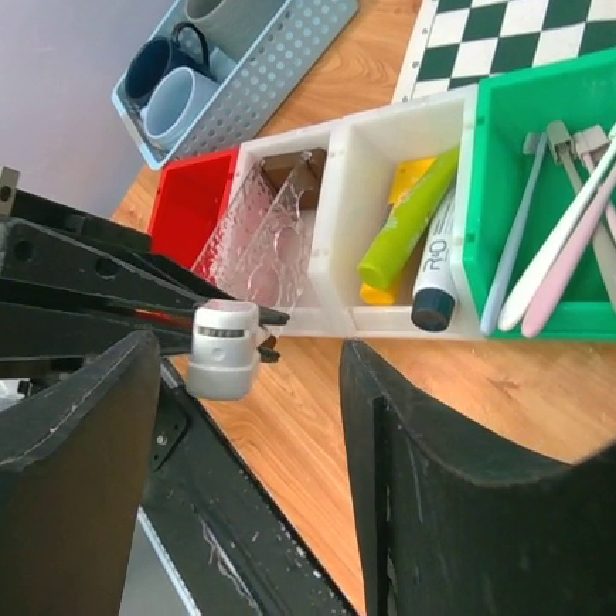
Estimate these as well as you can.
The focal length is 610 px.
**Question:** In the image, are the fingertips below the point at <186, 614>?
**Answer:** No.

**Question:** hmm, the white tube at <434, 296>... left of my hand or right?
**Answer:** Right.

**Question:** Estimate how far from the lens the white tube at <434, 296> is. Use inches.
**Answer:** 16.4 inches.

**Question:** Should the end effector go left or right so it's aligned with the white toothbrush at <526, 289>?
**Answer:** Right.

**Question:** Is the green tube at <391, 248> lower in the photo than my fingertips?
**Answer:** No.

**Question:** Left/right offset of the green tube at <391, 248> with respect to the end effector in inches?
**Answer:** 3.7 inches to the right.

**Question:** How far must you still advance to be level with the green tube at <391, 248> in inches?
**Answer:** 8.7 inches.

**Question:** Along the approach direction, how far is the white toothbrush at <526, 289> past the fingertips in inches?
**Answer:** 6.5 inches.

